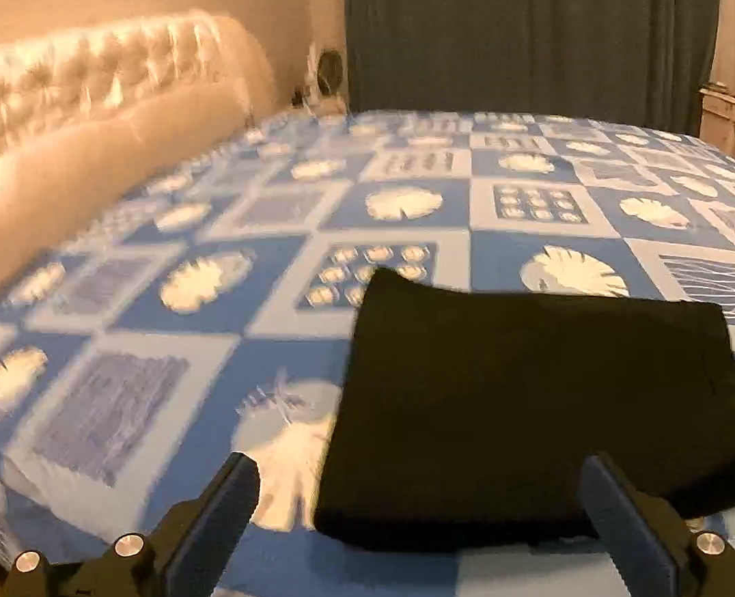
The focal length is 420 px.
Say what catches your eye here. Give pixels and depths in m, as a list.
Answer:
- bed (529, 589): 0.183 m

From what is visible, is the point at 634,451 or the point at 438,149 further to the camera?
the point at 438,149

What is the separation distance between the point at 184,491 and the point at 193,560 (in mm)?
246

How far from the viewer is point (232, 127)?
1.46 metres

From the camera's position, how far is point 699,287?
407 millimetres

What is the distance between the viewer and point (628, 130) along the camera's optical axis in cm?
127.5

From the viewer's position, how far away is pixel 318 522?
0.683 feet

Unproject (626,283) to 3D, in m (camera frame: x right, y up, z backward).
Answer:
(0.303, 0.024, -0.428)

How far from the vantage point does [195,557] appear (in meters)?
0.07

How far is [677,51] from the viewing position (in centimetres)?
208.0

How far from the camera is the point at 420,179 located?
2.632ft

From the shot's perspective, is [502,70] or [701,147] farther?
[502,70]

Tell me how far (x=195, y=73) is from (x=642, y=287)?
154.5 centimetres

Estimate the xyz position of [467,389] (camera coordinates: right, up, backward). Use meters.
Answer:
(0.065, -0.059, -0.263)

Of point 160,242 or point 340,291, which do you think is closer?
point 340,291

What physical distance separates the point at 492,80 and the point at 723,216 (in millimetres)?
2452

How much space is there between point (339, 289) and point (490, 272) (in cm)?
17.7

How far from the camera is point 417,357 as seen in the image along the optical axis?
0.30 m
